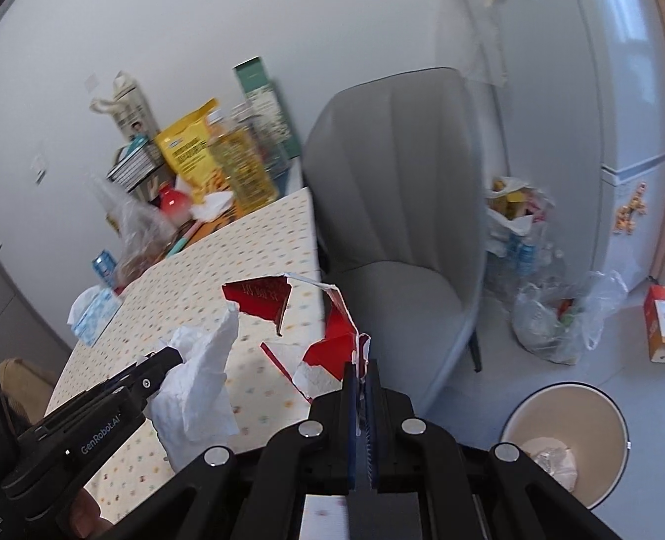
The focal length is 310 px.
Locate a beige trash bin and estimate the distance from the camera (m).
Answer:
(571,442), 0.419 m

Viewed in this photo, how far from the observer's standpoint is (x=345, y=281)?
0.806m

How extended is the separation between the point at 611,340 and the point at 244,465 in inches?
46.05

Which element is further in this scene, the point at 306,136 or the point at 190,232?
the point at 306,136

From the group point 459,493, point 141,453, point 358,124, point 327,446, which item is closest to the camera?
point 459,493

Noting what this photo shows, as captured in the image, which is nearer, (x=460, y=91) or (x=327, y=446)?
(x=327, y=446)

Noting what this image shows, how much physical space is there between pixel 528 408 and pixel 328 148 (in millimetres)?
715

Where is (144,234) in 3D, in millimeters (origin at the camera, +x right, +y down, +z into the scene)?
(-497, -101, 687)

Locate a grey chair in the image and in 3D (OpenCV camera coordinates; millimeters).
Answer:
(396,209), at (151, -147, 707)

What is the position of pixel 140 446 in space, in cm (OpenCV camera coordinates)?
(-21.3, 18.3, 23.8)

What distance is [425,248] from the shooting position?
698mm

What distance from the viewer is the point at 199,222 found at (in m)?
0.735

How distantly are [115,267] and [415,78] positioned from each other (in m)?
0.852

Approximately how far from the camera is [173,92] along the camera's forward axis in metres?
0.789

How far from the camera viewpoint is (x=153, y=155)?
798 mm

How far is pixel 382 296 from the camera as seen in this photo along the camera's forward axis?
70.7cm

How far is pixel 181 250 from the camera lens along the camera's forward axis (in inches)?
25.98

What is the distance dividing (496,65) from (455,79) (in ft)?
1.428

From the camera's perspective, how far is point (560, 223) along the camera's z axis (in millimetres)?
814
